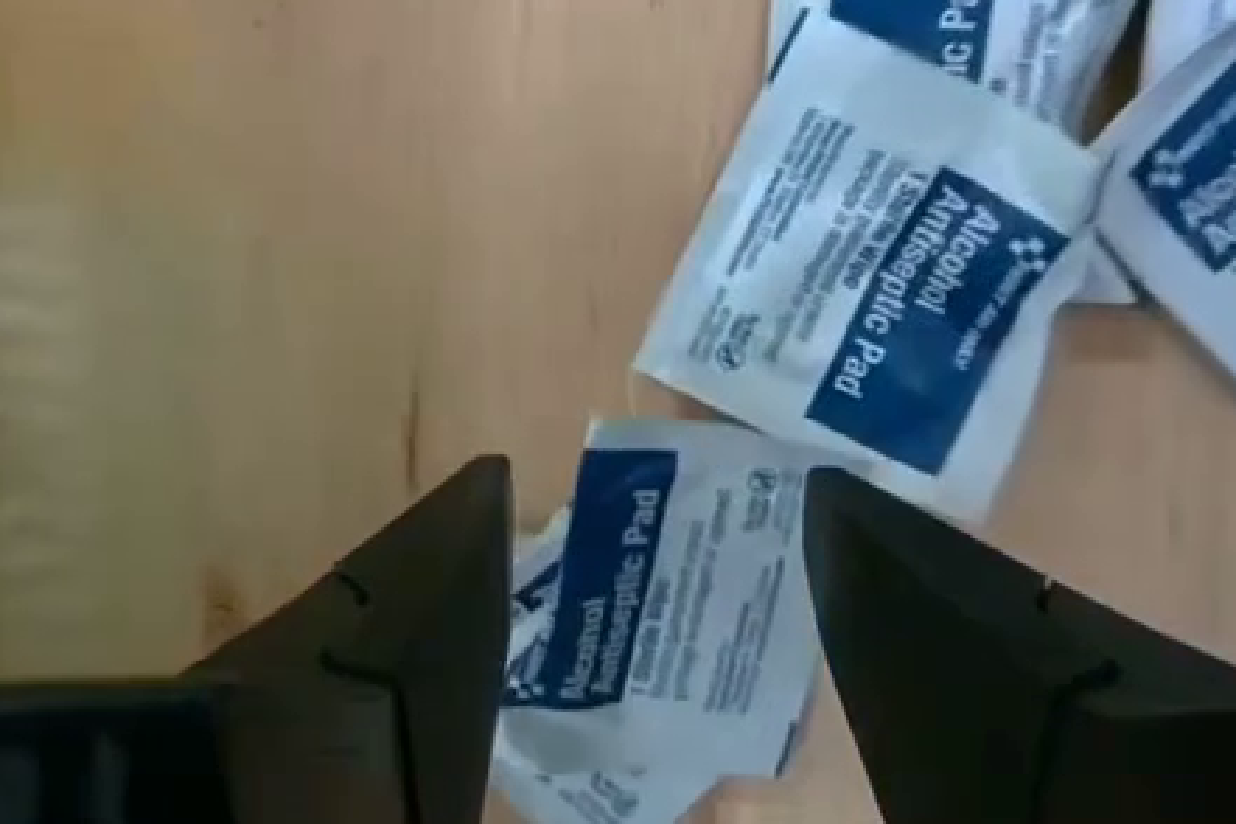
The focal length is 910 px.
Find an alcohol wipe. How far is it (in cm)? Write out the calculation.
Location: (892, 248)
Opposite edges: (807, 442), (976, 88)
Span in pixels = sqrt((976 - 807)^2 + (442 - 88)^2) = 392 px
Real span: about 4.8 cm
Distance = focal length * real span / span in pixels = 910 * 4.8 / 392 = 11.1 cm
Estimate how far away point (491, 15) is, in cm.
12.2
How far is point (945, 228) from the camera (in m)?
0.11
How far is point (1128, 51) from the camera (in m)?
0.11
